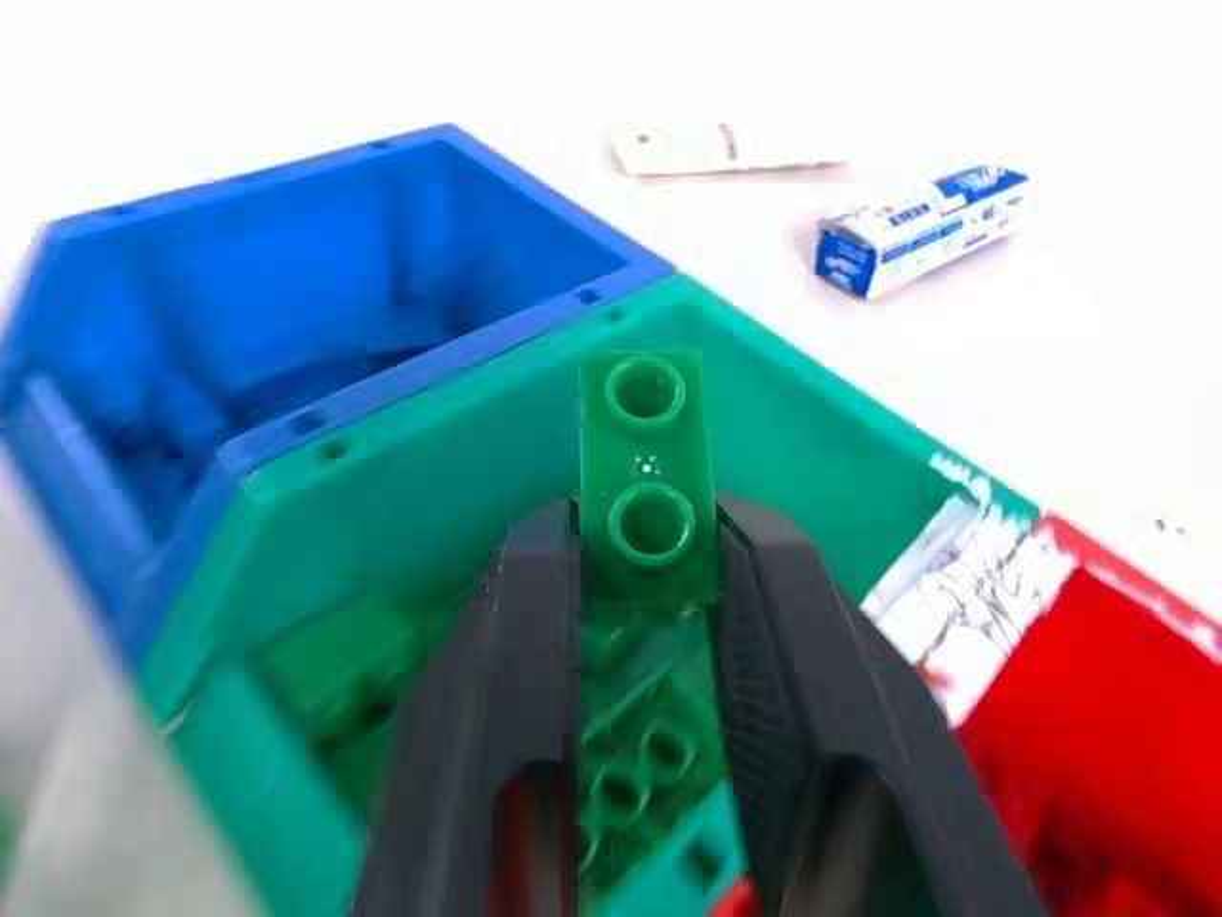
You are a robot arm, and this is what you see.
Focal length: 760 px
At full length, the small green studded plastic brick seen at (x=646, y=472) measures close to 3.4 centimeters.
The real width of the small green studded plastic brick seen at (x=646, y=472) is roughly 1.6 centimeters.
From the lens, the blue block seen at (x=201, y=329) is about 24.8 centimeters away.
